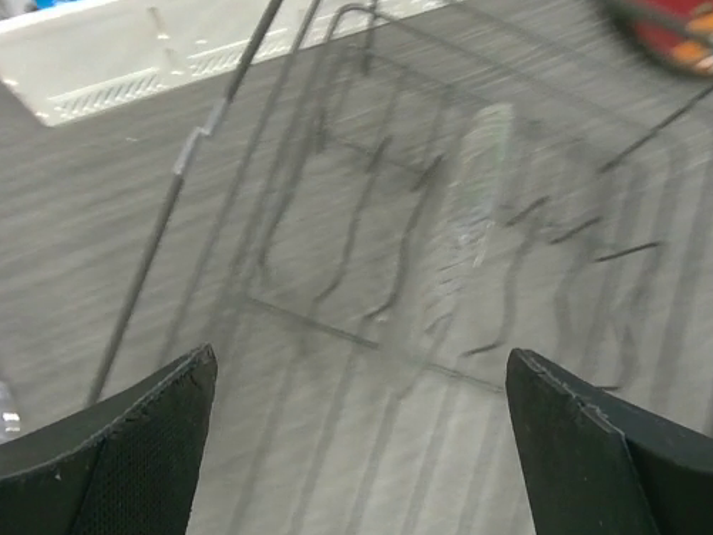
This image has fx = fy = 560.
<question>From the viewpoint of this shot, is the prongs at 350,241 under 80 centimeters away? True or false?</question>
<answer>True</answer>
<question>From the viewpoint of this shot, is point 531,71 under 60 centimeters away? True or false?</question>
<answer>True</answer>
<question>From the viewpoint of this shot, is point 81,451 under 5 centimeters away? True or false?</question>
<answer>False</answer>
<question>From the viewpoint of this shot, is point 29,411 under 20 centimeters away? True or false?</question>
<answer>False</answer>
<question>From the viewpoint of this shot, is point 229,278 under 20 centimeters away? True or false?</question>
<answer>False</answer>
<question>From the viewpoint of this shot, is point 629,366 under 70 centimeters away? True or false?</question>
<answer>True</answer>
